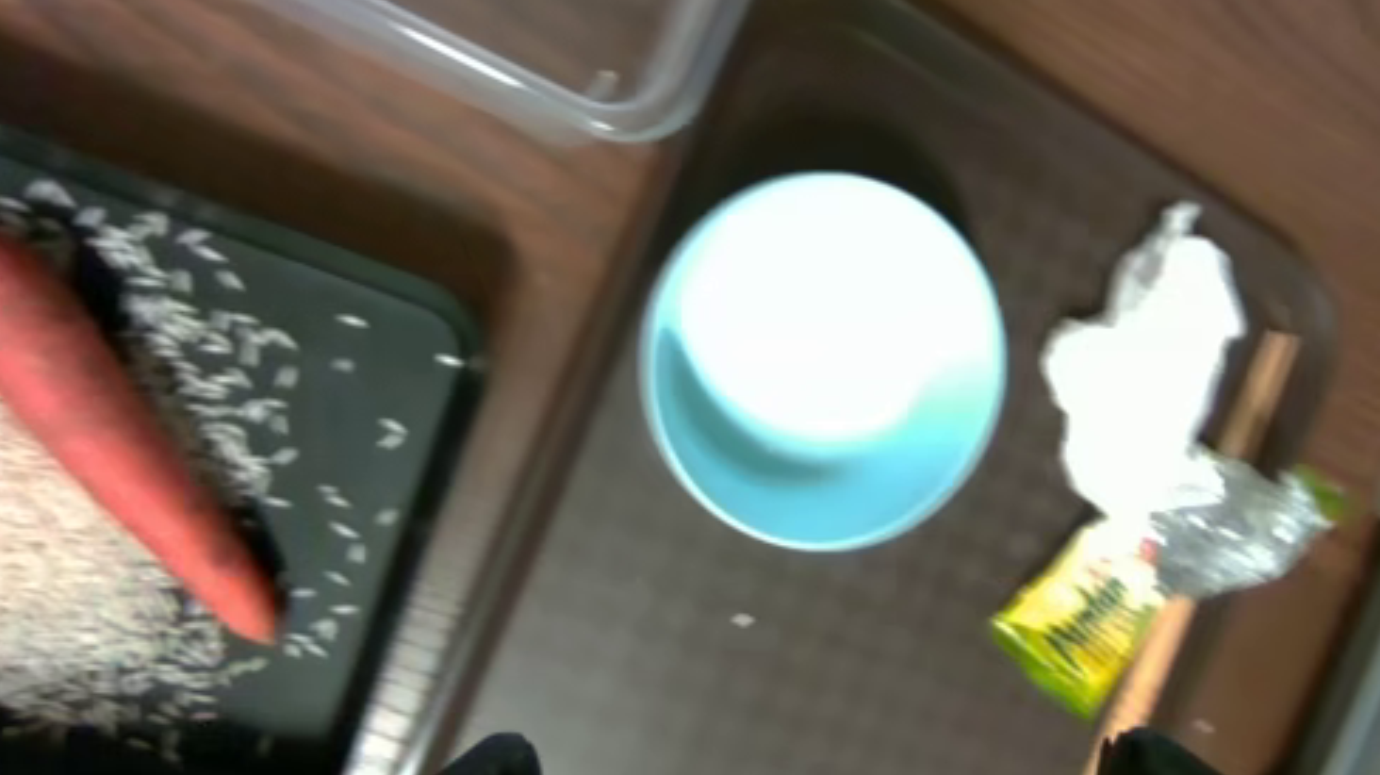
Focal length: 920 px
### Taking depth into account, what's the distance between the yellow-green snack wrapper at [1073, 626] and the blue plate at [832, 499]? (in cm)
Around 13.0 centimeters.

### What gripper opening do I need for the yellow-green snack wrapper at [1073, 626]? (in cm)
I'd put it at 6.8 centimeters.

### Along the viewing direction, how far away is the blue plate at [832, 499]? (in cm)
I'd say 32.8 centimeters.

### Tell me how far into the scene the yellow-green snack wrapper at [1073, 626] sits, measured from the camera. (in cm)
I'd say 38.6 centimeters.

